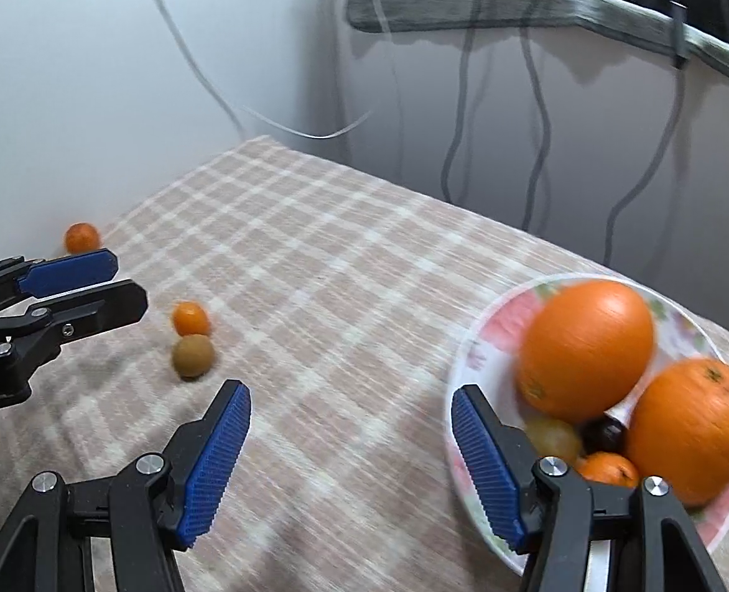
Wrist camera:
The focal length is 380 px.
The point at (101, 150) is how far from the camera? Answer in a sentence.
The range from the camera to the point at (101, 150) is 310mm.
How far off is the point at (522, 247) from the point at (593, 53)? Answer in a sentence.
The segment joining the point at (593, 53) and the point at (522, 247) has a length of 239mm.
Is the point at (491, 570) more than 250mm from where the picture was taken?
No
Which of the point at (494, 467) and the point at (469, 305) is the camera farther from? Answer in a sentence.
For the point at (494, 467) versus the point at (469, 305), the deeper object is the point at (469, 305).
